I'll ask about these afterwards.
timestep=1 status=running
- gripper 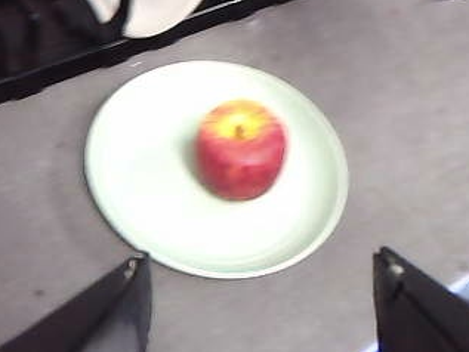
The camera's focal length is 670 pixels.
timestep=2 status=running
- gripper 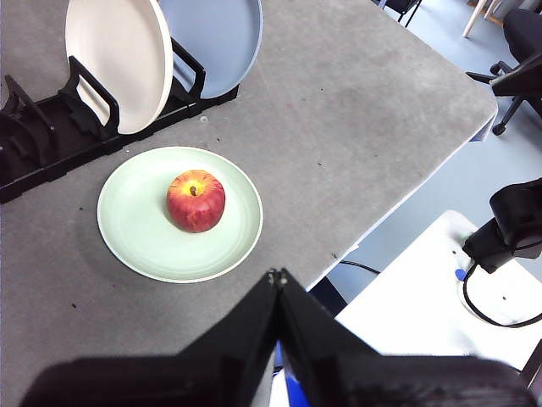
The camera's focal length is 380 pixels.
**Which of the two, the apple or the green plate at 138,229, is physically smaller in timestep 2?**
the apple

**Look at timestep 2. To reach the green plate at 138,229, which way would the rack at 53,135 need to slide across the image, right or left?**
right

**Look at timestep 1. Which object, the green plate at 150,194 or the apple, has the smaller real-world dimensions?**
the apple

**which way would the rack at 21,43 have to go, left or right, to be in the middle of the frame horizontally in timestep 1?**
right

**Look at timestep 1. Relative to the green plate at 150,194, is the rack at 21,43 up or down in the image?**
up

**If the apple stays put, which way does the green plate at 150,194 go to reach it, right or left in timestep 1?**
right

